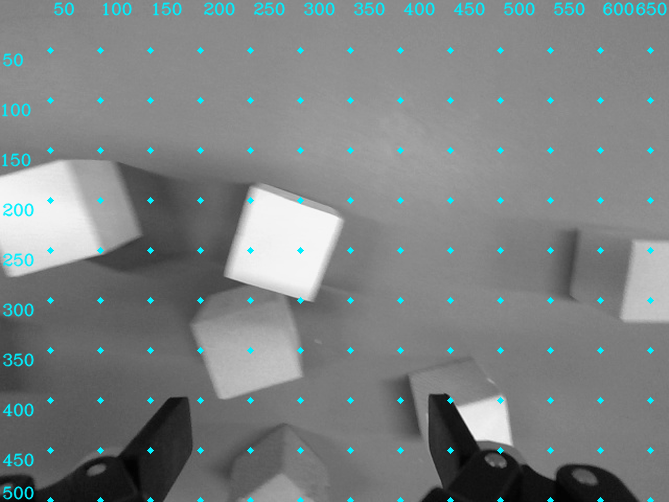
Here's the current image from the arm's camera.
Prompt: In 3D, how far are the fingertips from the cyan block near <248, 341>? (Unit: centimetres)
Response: 11.8

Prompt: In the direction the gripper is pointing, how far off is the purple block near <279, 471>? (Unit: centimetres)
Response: 12.9

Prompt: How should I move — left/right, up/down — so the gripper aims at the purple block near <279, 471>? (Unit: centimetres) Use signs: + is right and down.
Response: -3.2, +12.2

